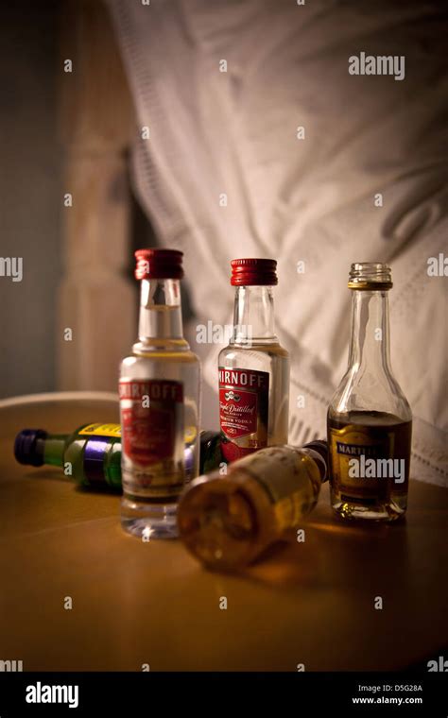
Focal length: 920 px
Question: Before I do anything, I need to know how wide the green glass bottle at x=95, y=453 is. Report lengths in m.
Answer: 0.028 m, roughly.

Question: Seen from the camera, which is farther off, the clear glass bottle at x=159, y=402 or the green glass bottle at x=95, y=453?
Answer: It would be the green glass bottle.

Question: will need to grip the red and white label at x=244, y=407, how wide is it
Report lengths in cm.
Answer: I'd estimate 2.1 cm.

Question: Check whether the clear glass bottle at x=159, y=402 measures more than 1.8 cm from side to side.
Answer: yes

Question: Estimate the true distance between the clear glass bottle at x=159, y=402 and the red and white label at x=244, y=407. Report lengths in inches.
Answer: The distance is about 2.3 in.

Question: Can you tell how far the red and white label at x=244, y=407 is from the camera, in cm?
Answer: The depth is 40.2 cm.

